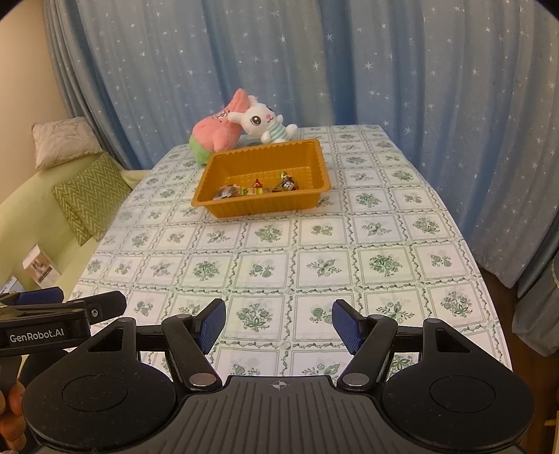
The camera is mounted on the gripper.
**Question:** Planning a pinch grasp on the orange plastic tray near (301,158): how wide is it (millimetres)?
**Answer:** 273 millimetres

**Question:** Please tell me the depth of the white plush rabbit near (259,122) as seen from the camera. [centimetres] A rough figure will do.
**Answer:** 67 centimetres

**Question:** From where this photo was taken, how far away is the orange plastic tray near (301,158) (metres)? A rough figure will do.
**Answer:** 0.62 metres

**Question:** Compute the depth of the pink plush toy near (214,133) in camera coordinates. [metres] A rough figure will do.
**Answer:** 0.66 metres

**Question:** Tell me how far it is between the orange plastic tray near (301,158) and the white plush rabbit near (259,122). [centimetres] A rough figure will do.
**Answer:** 18 centimetres

